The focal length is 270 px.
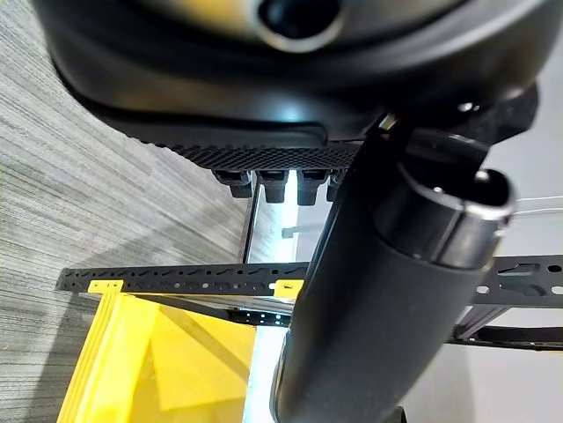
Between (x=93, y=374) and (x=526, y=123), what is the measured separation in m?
0.54

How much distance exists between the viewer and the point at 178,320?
1.748 ft

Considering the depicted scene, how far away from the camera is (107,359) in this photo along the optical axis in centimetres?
40.9

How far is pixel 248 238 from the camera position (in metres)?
1.06

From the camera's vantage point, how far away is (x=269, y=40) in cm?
4.4

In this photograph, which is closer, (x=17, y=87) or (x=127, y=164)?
(x=17, y=87)

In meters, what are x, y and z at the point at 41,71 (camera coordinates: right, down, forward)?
(-0.493, -0.298, 0.495)

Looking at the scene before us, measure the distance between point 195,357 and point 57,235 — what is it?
370mm

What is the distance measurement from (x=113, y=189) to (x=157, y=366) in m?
0.41

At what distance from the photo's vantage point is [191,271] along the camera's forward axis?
400 millimetres

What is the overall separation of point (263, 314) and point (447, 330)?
808 millimetres

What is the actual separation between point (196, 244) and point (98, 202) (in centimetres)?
30.6

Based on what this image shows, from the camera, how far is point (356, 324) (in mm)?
66

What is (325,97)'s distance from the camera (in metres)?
0.05

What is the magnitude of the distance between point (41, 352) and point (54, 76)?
536mm

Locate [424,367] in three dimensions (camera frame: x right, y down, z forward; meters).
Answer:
(0.034, 0.037, 0.069)

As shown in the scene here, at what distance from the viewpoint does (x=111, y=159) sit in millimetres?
612

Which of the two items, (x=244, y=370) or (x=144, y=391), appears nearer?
(x=144, y=391)

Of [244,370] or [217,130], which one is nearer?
[217,130]

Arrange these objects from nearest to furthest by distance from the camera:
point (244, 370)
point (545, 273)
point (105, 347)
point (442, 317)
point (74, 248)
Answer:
point (442, 317), point (545, 273), point (105, 347), point (74, 248), point (244, 370)

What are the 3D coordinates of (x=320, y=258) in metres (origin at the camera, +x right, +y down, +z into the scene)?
(0.007, 0.009, 0.070)

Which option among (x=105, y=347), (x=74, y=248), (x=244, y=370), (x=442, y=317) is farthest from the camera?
(x=244, y=370)

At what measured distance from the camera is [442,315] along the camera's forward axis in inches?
2.41
